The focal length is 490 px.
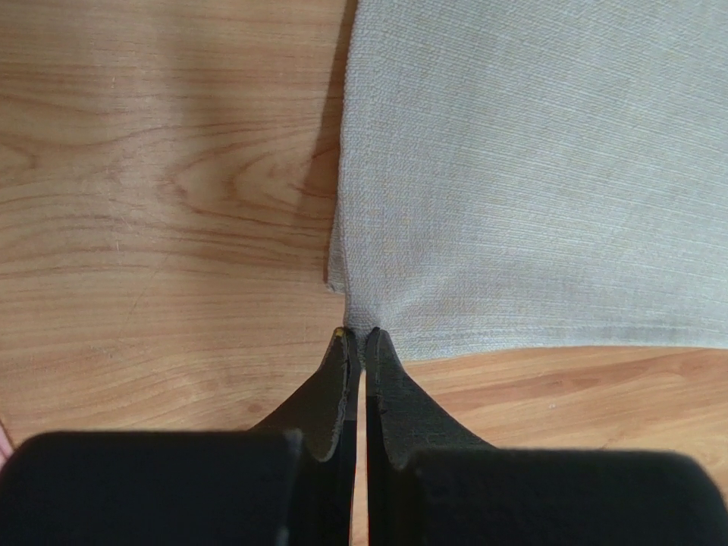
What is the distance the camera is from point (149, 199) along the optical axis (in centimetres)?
14.5

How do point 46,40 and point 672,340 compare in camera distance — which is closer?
point 46,40

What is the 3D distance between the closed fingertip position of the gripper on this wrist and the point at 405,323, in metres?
0.042

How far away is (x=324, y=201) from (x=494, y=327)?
0.301ft

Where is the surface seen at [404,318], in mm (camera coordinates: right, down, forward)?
(15, 17, 187)

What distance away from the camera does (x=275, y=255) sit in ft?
0.541

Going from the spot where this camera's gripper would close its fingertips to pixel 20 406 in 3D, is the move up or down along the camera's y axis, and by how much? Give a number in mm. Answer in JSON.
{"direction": "down", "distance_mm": 25}

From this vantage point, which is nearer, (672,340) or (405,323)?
(405,323)

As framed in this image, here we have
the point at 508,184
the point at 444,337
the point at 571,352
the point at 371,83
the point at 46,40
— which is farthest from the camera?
the point at 571,352

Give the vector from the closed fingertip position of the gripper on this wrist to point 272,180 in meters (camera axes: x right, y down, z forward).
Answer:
(-0.028, -0.049, 0.003)

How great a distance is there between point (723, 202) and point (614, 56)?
3.59 inches

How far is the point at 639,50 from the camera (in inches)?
6.32

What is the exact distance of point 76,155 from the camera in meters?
0.135

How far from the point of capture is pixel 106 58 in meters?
0.125

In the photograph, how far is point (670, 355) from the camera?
0.248 metres

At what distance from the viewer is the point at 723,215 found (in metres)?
0.207

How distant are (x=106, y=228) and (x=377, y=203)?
0.084 metres

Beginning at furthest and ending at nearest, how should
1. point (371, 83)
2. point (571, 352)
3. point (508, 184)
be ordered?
point (571, 352)
point (508, 184)
point (371, 83)

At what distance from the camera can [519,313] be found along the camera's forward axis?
0.668 feet

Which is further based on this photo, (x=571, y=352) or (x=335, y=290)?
(x=571, y=352)

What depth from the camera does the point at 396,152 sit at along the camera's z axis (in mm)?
158

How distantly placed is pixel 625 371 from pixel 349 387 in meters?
0.201

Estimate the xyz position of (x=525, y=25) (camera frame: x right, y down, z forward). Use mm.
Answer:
(49, -75, 148)

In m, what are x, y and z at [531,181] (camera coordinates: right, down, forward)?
(0.059, -0.032, 0.175)

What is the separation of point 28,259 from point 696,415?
338 mm

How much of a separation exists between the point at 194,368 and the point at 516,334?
13.0cm

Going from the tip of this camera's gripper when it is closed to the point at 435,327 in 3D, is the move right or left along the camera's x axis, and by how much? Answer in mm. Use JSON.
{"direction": "right", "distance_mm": 28}
